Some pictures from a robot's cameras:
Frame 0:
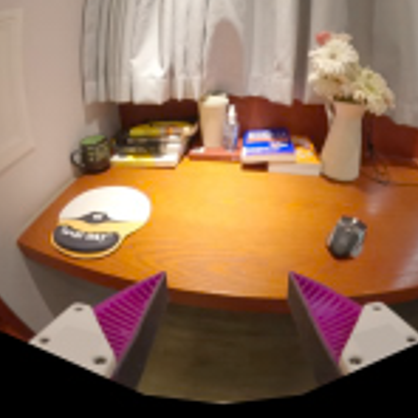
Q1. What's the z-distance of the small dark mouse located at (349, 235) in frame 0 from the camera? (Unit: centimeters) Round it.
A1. 39 cm

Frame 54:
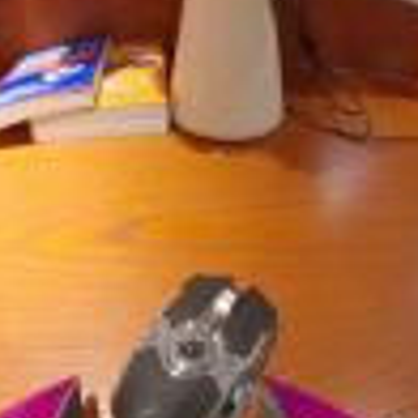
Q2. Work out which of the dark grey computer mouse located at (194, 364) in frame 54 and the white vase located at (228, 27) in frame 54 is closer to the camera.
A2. The dark grey computer mouse

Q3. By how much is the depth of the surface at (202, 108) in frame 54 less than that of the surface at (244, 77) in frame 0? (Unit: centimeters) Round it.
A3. 29 cm

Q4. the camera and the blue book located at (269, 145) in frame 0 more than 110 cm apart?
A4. No

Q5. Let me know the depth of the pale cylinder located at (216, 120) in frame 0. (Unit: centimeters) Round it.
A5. 69 cm

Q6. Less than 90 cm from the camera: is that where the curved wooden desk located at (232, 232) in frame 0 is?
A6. Yes

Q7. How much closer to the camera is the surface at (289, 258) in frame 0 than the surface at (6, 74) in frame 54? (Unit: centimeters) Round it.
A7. 8 cm

